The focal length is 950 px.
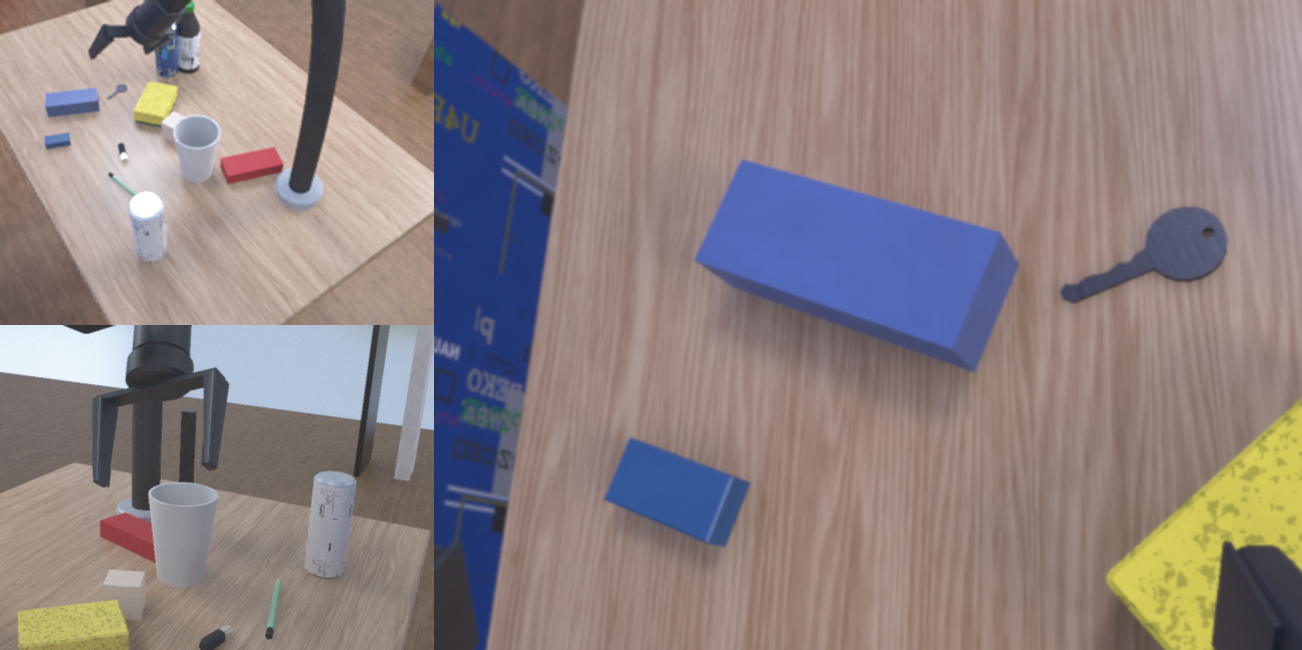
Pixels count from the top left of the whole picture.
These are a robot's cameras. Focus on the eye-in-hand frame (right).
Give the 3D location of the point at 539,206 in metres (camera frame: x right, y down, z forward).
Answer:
(-0.318, -0.116, 0.933)

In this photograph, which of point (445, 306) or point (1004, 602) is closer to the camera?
point (1004, 602)

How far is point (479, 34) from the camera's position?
1548mm

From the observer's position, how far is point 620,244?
1.370ft

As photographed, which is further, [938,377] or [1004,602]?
[938,377]

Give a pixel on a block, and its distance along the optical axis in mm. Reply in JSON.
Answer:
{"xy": [862, 263], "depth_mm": 337}

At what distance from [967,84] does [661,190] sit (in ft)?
0.46

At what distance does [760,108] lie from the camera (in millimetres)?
413

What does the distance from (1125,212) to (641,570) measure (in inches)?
8.89

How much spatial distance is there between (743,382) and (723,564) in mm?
70

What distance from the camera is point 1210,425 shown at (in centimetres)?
30.8

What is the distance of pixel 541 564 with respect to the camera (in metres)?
0.38

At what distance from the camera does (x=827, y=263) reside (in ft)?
1.12

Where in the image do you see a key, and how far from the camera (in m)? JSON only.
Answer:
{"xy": [1163, 253], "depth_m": 0.328}

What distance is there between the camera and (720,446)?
370 millimetres

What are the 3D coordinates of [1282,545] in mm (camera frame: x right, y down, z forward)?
(114, 61, 259)

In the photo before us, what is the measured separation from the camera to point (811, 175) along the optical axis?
15.48 inches

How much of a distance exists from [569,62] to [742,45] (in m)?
1.14
